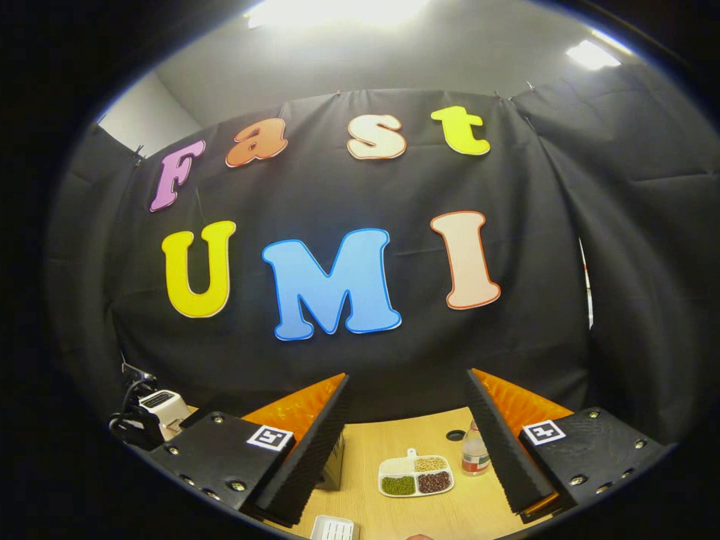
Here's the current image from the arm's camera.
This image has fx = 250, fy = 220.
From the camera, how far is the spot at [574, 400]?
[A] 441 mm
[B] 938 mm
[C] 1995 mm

[A] 441 mm

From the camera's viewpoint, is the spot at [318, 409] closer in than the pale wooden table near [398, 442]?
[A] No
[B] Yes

[B] Yes

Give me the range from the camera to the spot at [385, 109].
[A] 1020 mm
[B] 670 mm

[B] 670 mm

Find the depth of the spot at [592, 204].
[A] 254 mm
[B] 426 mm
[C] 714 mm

[B] 426 mm

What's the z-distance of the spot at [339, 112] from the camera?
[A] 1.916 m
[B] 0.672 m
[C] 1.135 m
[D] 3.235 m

[B] 0.672 m

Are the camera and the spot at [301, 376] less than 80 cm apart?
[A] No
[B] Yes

[B] Yes

